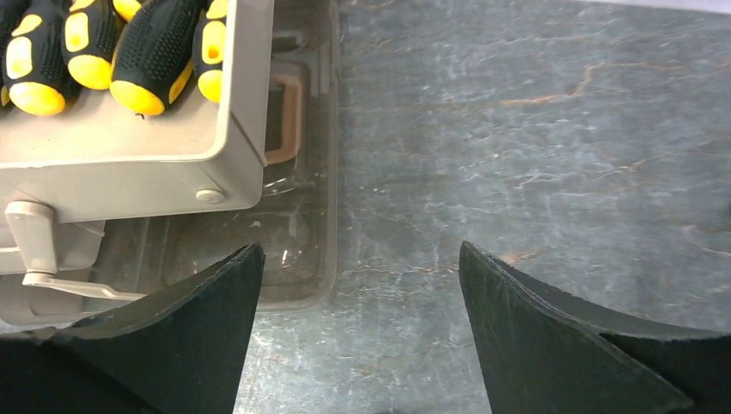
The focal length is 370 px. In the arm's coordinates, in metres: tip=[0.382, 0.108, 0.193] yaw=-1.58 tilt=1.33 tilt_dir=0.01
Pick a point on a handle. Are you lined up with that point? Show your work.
Handle: pixel (92, 28)
Where the gripper would land if lowered vertically: (378, 322)
Gap right in the image ~ -0.116 m
Gap up in the image ~ 0.093 m
Image right, in the arm's axes = (cos(yaw), sin(yaw)) = (cos(-1.58), sin(-1.58)) = (-0.009, -1.000)
Image up, in the arm's axes = (-sin(yaw), cos(yaw)) = (1.000, -0.009)
Move = gap right * image right + gap up * image up = -0.116 * (-0.009, -1.000) + 0.093 * (1.000, -0.009) = (0.094, 0.115) m
Target = tip + move = (0.382, 0.108) + (0.094, 0.115) = (0.476, 0.223) m
Length of the move = sqrt(0.094**2 + 0.115**2) = 0.149 m
Lined up (within 0.02 m)? 0.149 >= 0.02, so no
